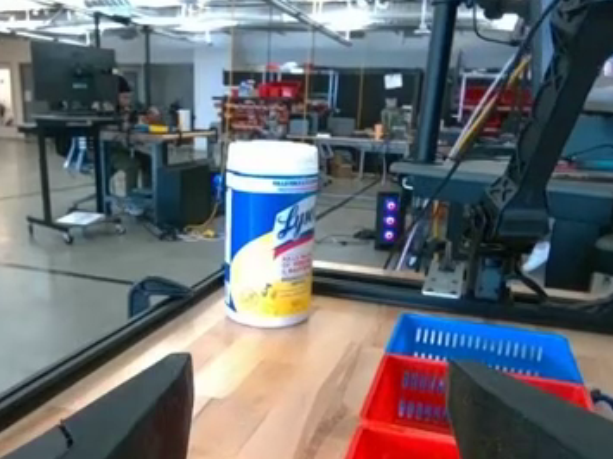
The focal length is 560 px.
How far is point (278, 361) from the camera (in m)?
0.552
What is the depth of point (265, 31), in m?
4.767
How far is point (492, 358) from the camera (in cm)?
52.3
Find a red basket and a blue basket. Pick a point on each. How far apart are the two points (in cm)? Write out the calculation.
Red basket: at (406, 399), depth ≈ 46.1 cm
Blue basket: at (517, 351), depth ≈ 52.0 cm
Offset in the image plane ≈ 12.2 cm
Depth offset = 52.0 - 46.1 = 5.9 cm
Total distance = √(offset in the image plane² + depth offset²) = √(12.2² + 5.9²) = 13.6 cm
